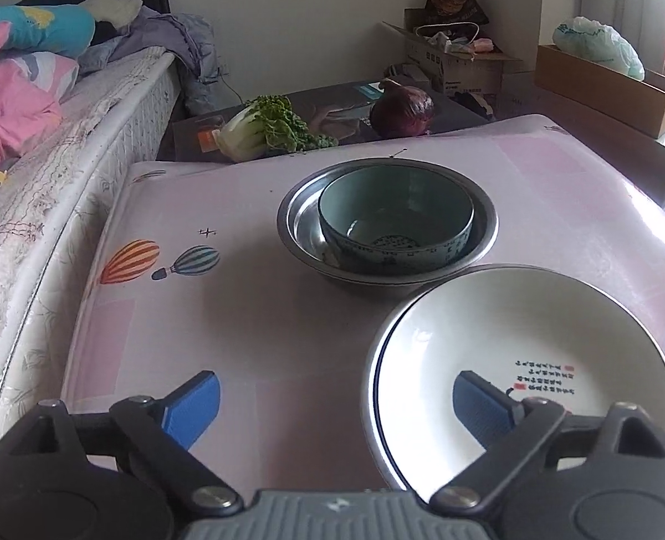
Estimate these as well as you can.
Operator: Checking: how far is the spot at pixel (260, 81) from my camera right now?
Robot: Depth: 170.3 centimeters.
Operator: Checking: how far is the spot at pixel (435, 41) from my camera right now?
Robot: Depth: 146.0 centimeters.
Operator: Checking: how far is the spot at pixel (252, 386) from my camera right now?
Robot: Depth: 25.6 centimeters.
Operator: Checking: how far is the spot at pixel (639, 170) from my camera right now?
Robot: Depth: 77.6 centimeters.
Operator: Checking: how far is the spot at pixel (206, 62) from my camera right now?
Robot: Depth: 130.7 centimeters.
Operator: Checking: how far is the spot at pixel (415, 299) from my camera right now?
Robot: Depth: 25.4 centimeters.
